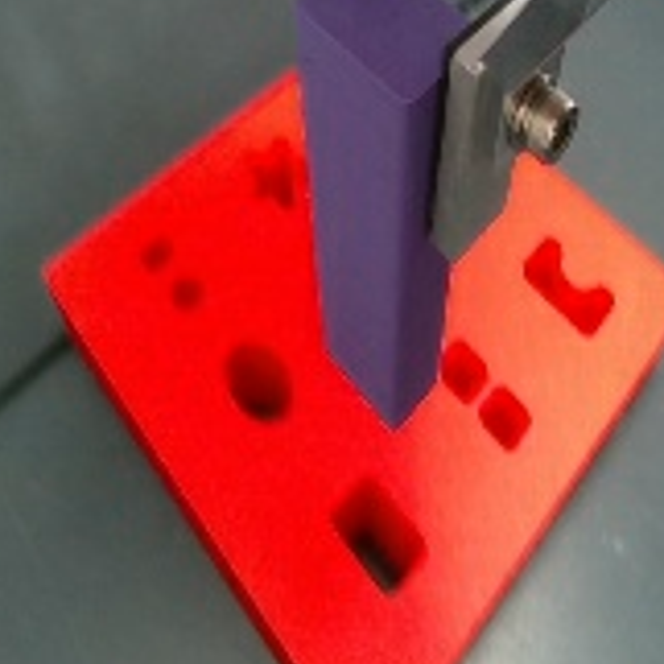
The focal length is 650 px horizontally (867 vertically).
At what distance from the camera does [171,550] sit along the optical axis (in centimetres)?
31.6

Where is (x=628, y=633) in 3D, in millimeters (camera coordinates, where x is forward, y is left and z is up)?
(298, -138, -105)

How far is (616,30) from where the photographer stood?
479 mm

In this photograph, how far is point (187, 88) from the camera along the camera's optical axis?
1.251 ft

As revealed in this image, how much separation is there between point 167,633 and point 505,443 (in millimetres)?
170

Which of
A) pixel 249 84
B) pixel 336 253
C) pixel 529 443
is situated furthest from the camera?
pixel 249 84

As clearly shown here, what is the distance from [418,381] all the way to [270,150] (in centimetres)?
20.5

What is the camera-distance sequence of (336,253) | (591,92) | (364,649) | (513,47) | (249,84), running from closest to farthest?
(513,47) → (336,253) → (364,649) → (249,84) → (591,92)

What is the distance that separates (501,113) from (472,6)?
416 millimetres

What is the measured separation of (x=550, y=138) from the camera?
4.20 inches

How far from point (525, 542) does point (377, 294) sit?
151mm

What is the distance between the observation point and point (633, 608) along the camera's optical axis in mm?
303

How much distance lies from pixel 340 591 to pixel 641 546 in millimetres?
160

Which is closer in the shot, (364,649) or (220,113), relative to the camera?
(364,649)

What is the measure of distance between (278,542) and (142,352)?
3.72 inches

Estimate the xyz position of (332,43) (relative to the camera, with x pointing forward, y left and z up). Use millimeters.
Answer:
(117, 0, 40)

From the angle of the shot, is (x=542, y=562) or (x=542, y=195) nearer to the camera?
(x=542, y=562)

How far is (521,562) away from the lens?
279 millimetres

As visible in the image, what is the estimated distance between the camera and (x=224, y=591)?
1.011 feet

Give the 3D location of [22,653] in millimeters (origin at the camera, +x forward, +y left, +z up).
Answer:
(297, 137, -107)

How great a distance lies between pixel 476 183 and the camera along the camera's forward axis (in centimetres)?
11.9

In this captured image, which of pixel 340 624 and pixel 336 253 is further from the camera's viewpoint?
pixel 340 624

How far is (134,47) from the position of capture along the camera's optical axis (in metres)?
0.36
